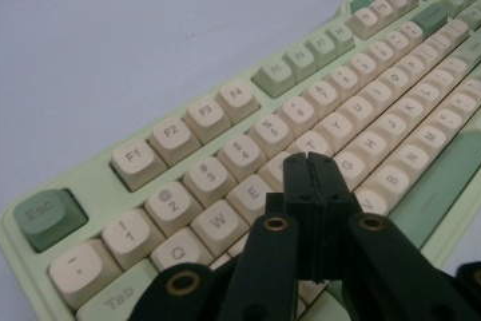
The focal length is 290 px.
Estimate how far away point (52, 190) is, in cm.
11.2
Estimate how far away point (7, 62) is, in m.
0.206
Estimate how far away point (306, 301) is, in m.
0.104
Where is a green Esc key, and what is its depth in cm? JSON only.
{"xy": [48, 214], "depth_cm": 10.8}
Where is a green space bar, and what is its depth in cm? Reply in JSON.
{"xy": [418, 211], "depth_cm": 12.8}
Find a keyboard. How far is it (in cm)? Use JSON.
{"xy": [397, 92], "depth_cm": 17.0}
